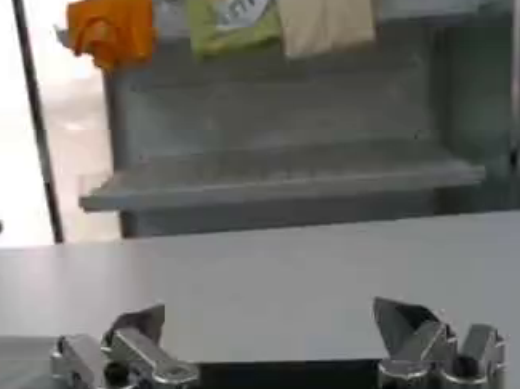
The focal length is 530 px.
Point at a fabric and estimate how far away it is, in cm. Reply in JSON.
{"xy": [234, 12], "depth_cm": 109.3}
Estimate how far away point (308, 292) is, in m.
0.46
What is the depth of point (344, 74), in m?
1.47
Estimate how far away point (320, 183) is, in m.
1.16
